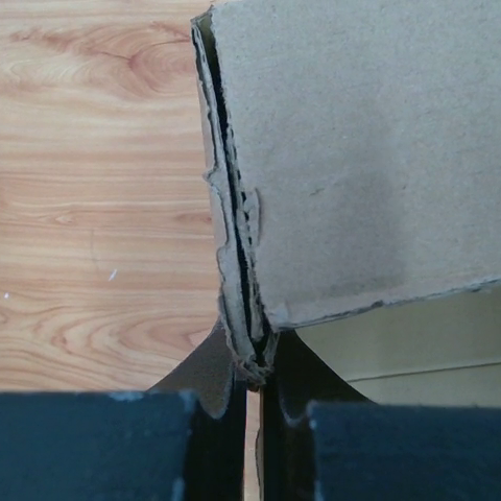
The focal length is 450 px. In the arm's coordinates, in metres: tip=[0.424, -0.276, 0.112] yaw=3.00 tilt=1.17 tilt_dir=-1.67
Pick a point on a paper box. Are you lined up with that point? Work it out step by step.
Paper box: at (435, 157)
Spot straight below the gripper: (255, 307)
Error right in the picture: about 0.034 m
Error up in the picture: about 0.009 m
Picture right, in the arm's axes = (cos(yaw), sin(yaw)) = (cos(3.00), sin(3.00)) = (-0.990, 0.141)
Picture up, in the arm's axes = (-sin(yaw), cos(yaw)) = (-0.141, -0.990)
Move = error right * picture right + error up * picture up = 0.034 * (-0.990, 0.141) + 0.009 * (-0.141, -0.990) = (-0.035, -0.004) m
New position = tip + move = (0.424, -0.276) + (-0.035, -0.004) = (0.389, -0.280) m
Length of the move = sqrt((-0.035)^2 + (-0.004)^2) = 0.035 m
Lined up (within 0.02 m)? 0.035 >= 0.02, so no
